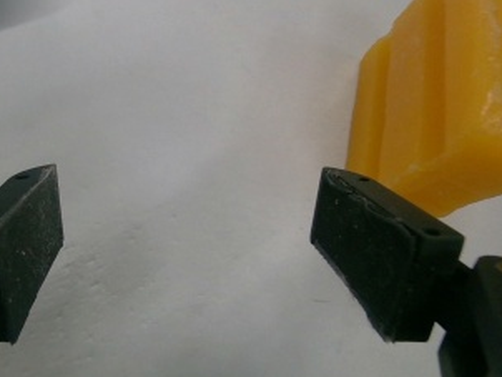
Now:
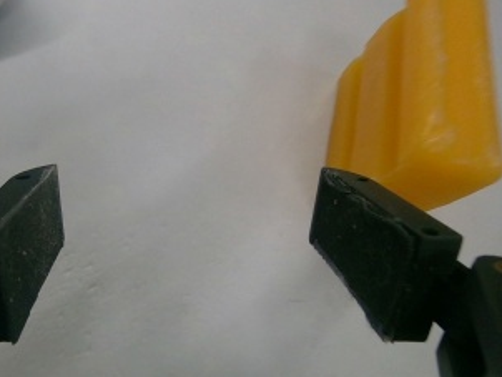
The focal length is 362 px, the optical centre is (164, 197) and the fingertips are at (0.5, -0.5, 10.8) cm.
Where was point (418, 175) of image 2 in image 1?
[470, 161]
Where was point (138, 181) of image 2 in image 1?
[145, 170]
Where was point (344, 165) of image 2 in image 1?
[371, 154]
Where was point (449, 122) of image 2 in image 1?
out of view
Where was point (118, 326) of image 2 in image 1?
[124, 328]
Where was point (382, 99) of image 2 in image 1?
[421, 78]
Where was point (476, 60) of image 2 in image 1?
out of view
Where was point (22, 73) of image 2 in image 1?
[18, 47]
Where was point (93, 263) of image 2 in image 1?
[96, 258]
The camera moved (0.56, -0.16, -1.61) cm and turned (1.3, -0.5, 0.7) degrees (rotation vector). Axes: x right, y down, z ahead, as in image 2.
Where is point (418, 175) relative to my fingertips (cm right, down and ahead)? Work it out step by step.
Same point in image 1: (470, 161)
Lens distortion: small
With the camera's turn undone = (470, 161) rotated by (-1.3, 0.5, -0.7) degrees = (474, 165)
Disparity in x = 474 - 418 = 56 px
Pixels from centre = 474 - 164 = 310 px
Depth = (focal length * move right - pixels from centre * move ahead) / disparity = (362 * 0.56 - 310 * (-1.61)) / 56 = (202.72 - (-499.1)) / 56 = 701.82 / 56 = 12.5 cm
Right of the camera = (x - centre x) * depth / focal length = (418 - 164) * 12.5 / 362 = 8.8 cm
Down from the camera = (y - centre y) * depth / focal length = (175 - 197) * 12.5 / 362 = -0.8 cm
From the fingertips = (right, down, depth) - fingertips = (8.8, -0.8, 12.5) - (0.5, -0.5, 10.8) = (8.3, -0.3, 1.7) cm
Between the fingers? no
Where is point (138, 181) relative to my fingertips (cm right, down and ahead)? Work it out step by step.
Same point in image 1: (145, 170)
Lens distortion: small
With the camera's turn undone = (145, 170) rotated by (-1.3, 0.5, -0.7) degrees = (148, 178)
Disparity in x = 148 - 138 = 10 px
Pixels from centre = 148 - 164 = -16 px
Depth = (focal length * move right - pixels from centre * move ahead) / disparity = (362 * 0.56 - (-16) * (-1.61)) / 10 = (202.72 - 25.76) / 10 = 176.96 / 10 = 17.7 cm
Right of the camera = (x - centre x) * depth / focal length = (138 - 164) * 17.7 / 362 = -1.3 cm
Down from the camera = (y - centre y) * depth / focal length = (181 - 197) * 17.7 / 362 = -0.8 cm
From the fingertips = (right, down, depth) - fingertips = (-1.3, -0.8, 17.7) - (0.5, -0.5, 10.8) = (-1.8, -0.3, 6.9) cm
Between the fingers? no
